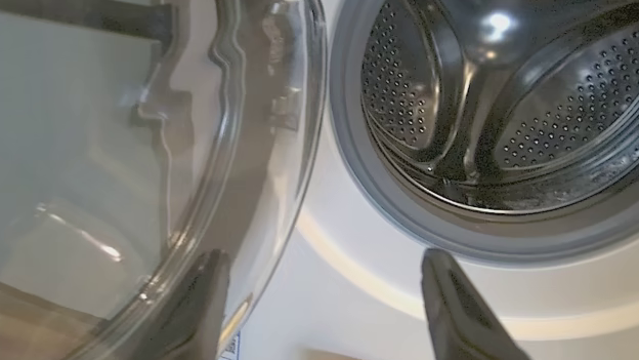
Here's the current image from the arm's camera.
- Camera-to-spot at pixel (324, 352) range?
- 56.8 cm
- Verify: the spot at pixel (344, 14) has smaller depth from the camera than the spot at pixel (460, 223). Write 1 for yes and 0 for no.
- 1
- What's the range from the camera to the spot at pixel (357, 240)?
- 50.8 cm
